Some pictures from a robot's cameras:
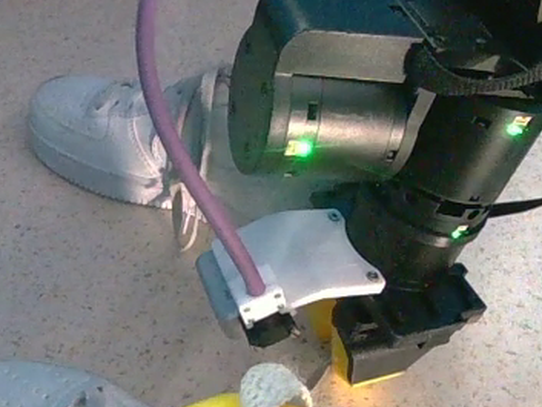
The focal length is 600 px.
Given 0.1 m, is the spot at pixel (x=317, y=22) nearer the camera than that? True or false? false
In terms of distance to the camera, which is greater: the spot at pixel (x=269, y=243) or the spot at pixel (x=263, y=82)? the spot at pixel (x=269, y=243)
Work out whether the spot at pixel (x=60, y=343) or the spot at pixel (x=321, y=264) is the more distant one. the spot at pixel (x=60, y=343)
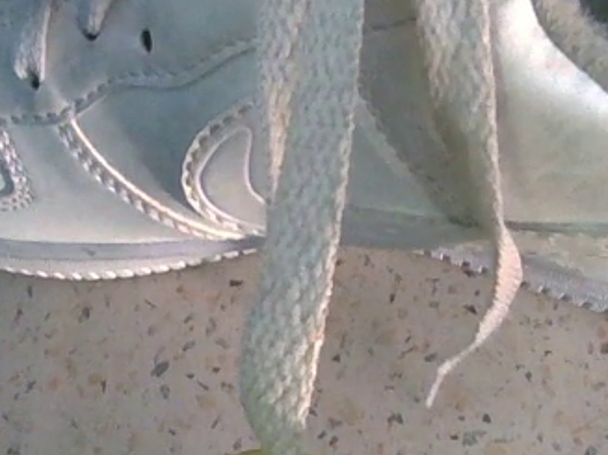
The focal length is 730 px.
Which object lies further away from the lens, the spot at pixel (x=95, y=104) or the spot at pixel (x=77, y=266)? the spot at pixel (x=77, y=266)
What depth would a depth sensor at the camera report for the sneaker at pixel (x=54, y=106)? 0.127 m
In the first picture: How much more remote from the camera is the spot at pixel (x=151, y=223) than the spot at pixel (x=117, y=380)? 0.090 m
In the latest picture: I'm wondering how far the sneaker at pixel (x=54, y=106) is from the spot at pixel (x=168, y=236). 0.038 m
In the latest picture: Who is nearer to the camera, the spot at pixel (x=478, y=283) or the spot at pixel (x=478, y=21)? the spot at pixel (x=478, y=21)
